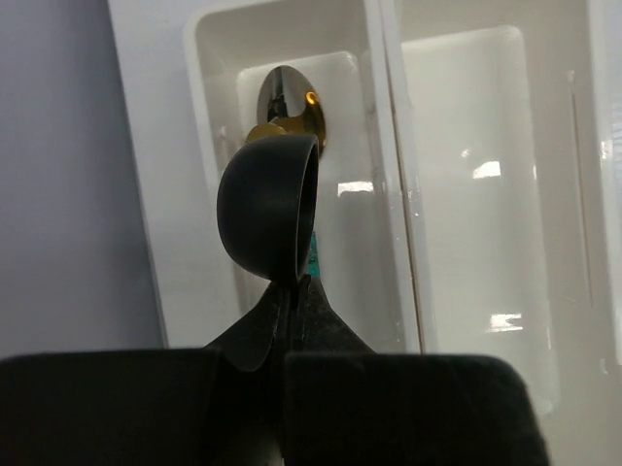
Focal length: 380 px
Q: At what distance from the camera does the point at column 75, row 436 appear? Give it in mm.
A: about 29 mm
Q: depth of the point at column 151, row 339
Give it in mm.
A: about 276 mm
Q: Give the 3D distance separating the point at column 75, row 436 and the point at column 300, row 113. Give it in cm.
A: about 21 cm
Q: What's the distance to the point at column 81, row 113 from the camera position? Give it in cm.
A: about 25 cm
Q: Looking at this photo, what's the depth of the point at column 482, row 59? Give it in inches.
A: about 9 in
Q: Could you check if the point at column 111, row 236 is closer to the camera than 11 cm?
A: no
